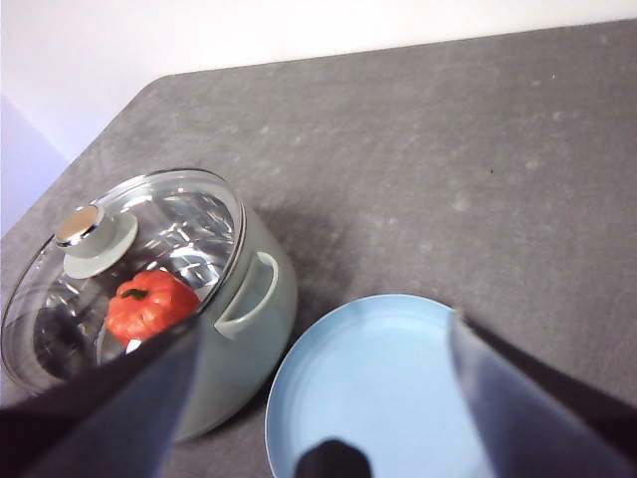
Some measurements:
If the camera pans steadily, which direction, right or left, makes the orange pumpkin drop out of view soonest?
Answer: right
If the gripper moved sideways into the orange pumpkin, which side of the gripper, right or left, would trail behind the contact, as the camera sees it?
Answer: right
